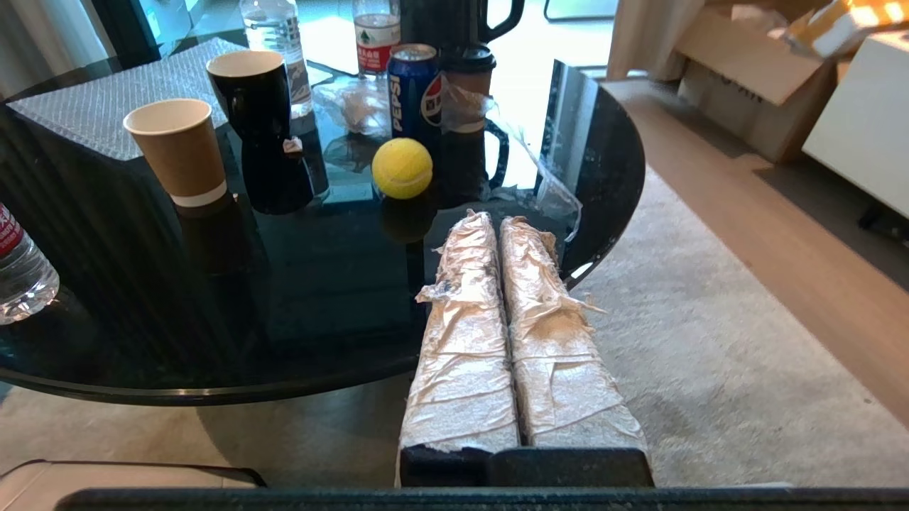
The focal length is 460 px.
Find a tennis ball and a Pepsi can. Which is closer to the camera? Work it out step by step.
Tennis ball: at (402, 160), depth ≈ 48.1 cm
Pepsi can: at (415, 79), depth ≈ 53.4 cm
Compare the depths: 48.1 < 53.4
Answer: tennis ball
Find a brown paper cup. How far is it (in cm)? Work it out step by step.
Pixel: (168, 125)
Edges: (164, 101), (185, 206)
Apparent size = √((185 − 164)² + (206 − 101)²) = 107 px
True size ≈ 11.3 cm
Depth = focal length × true size / apparent size = 460 × 11.3 / 107 = 48.6 cm
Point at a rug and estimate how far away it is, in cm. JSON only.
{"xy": [755, 412], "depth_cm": 80.9}
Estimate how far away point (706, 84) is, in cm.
166.2
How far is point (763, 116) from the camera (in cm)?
145.5
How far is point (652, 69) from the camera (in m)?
1.77
